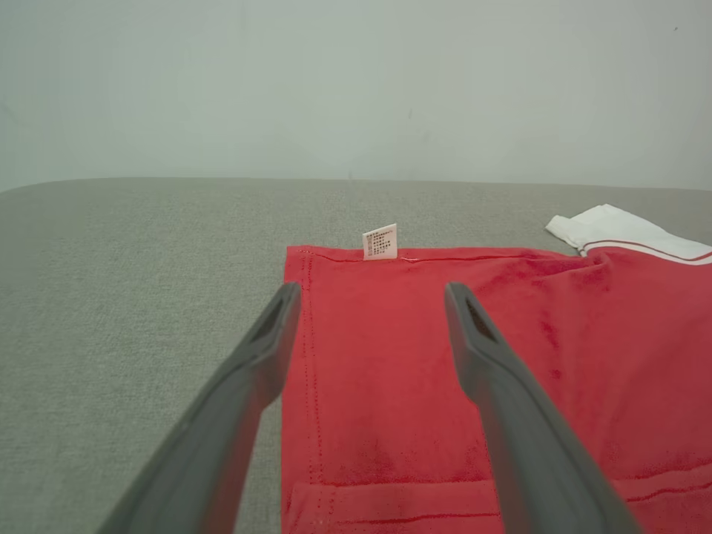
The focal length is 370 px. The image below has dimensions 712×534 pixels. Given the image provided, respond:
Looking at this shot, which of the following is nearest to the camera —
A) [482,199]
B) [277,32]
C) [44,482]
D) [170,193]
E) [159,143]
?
[44,482]

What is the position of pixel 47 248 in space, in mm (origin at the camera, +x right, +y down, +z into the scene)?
(-235, -14, 273)

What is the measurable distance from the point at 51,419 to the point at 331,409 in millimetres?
134

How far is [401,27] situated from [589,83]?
12.49 inches

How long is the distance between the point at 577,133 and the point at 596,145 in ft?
0.170

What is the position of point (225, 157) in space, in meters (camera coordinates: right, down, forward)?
(-0.194, -0.161, 0.532)

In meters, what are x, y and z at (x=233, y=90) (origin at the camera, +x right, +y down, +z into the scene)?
(-0.166, -0.238, 0.482)

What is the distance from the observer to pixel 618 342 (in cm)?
21.3

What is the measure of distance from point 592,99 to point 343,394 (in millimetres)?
633

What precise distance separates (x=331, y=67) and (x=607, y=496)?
0.533m

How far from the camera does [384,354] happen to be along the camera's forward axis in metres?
0.206

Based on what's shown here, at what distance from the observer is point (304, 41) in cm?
45.9

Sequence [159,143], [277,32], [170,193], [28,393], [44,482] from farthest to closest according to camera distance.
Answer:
[159,143] > [277,32] > [170,193] > [28,393] > [44,482]

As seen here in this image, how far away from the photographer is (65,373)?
0.190 metres

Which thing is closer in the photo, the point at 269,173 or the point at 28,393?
the point at 28,393

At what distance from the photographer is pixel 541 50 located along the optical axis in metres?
0.503

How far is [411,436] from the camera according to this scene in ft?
0.566

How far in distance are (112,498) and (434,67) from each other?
55.8 centimetres

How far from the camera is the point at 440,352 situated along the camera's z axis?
0.207 m

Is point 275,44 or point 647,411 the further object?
point 275,44

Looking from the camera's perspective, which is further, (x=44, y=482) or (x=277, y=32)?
(x=277, y=32)

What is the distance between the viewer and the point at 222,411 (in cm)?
6.8

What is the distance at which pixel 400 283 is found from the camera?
0.250 meters
